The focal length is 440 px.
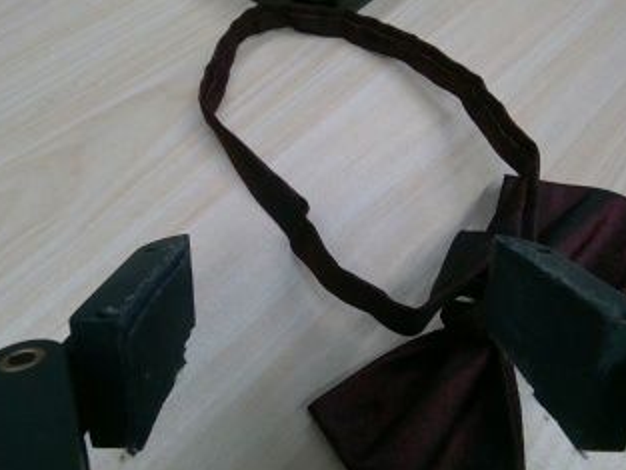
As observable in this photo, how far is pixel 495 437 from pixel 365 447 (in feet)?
0.117

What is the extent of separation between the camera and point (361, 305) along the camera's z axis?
142 millimetres

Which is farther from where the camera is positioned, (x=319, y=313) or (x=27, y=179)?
(x=27, y=179)

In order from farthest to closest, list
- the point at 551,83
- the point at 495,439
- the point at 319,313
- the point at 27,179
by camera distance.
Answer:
the point at 551,83 > the point at 27,179 > the point at 319,313 > the point at 495,439

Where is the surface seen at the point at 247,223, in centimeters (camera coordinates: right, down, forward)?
(-2.4, -0.4, 16.1)

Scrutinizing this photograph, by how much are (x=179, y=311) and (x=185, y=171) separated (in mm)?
96

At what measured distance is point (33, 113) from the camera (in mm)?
188

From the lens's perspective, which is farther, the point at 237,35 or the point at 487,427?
the point at 237,35

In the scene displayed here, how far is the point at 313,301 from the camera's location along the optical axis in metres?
0.146

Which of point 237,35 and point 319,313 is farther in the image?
point 237,35

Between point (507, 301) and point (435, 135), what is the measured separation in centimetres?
10.5

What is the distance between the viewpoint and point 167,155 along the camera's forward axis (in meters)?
0.176

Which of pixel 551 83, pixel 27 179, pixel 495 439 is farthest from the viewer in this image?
pixel 551 83

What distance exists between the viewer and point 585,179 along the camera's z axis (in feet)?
0.553

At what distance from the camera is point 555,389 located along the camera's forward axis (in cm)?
7.7

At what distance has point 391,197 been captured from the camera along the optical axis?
0.166 meters

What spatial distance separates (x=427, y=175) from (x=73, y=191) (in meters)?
0.139

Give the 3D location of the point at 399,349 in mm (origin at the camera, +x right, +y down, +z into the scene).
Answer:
(26, 35, 134)

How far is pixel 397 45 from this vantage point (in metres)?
0.197

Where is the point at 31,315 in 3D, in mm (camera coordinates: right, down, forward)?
(-96, 27, 145)

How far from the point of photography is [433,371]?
130mm

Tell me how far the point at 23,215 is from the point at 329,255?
119mm
